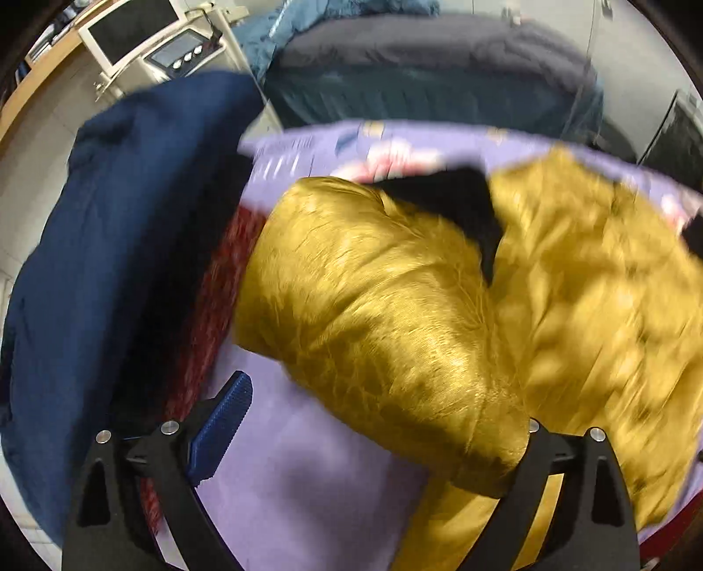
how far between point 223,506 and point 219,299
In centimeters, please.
25 cm.
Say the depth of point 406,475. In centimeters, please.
21 cm.
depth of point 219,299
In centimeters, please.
26 cm.
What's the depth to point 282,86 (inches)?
37 in.
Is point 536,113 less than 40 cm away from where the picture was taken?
No.
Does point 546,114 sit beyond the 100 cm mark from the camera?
No.
